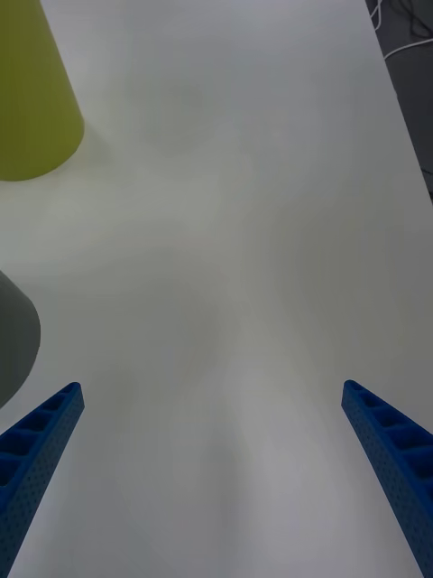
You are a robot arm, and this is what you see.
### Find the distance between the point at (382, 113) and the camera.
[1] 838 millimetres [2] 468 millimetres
2

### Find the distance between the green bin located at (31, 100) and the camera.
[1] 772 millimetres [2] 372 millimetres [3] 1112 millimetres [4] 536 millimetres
2

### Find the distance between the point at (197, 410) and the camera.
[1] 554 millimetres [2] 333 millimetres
2

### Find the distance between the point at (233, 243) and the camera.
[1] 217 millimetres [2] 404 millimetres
2

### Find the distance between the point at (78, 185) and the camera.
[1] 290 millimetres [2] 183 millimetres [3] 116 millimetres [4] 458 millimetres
4

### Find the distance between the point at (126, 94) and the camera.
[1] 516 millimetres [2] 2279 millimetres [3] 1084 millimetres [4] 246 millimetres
1

